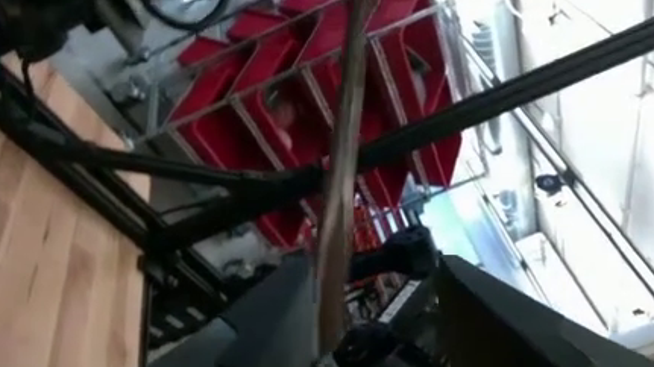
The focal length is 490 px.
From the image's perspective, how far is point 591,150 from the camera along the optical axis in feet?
14.50

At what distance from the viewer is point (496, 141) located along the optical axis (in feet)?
14.97

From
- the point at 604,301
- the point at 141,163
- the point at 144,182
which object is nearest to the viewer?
the point at 141,163

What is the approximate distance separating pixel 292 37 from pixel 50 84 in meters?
2.16

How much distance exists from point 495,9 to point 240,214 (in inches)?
186.47

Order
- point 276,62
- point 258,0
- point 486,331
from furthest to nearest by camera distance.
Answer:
point 258,0 > point 276,62 > point 486,331

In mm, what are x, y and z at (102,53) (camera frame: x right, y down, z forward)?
(-1276, -736, 2810)

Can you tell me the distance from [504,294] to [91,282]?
628 mm

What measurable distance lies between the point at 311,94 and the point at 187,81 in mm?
801

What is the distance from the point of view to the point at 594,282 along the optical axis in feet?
14.33

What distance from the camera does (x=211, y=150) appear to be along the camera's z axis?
2475 mm

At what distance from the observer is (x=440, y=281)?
102 millimetres

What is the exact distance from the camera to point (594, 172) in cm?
446.1

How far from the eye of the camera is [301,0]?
9.778 ft

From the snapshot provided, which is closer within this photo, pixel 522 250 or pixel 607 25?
pixel 607 25

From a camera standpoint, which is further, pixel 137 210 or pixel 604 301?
pixel 604 301

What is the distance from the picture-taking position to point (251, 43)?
2.78m

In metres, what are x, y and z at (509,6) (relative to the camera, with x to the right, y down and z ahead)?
(1.766, -1.713, 4.759)

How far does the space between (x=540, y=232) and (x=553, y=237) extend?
116mm

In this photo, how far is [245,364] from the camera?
0.199ft

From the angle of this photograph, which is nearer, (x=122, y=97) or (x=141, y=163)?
(x=141, y=163)

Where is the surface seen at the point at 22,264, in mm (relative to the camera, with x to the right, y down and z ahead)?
(-321, 86, 516)

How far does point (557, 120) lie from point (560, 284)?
155.7cm
